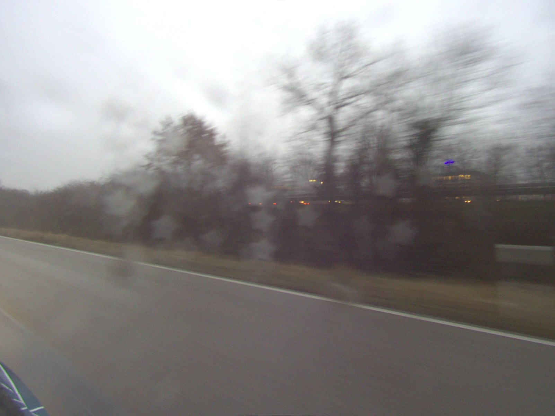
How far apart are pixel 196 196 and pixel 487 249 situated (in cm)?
1353

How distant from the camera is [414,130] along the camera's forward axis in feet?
35.0

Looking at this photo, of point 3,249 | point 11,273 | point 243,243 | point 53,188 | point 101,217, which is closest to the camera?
point 11,273

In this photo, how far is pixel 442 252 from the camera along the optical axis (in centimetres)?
856

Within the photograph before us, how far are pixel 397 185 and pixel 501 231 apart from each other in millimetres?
2778

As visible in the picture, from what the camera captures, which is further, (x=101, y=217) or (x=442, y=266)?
(x=101, y=217)

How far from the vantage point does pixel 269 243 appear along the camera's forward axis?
14.4 meters

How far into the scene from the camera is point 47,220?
32.8 m

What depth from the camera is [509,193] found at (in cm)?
828

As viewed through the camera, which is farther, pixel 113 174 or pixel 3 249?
pixel 113 174

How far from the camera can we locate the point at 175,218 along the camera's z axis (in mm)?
17606

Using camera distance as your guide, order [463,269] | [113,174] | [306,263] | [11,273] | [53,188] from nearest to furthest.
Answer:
[463,269], [11,273], [306,263], [113,174], [53,188]

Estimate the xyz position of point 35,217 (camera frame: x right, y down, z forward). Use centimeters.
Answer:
(-2471, 92, 3572)

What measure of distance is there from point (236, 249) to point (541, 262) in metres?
9.73

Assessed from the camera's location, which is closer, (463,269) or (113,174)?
(463,269)

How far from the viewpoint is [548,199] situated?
871cm

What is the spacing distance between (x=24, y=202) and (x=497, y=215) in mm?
51625

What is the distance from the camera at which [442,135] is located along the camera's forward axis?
10355 mm

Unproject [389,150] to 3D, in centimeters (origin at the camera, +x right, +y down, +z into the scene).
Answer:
(346, -171, 1062)

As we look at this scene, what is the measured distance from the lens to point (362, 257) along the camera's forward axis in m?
11.2

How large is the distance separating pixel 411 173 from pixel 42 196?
43.8 metres

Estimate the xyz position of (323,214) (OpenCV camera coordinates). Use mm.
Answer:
(1773, 225, 13314)

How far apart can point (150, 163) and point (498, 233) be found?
57.3ft
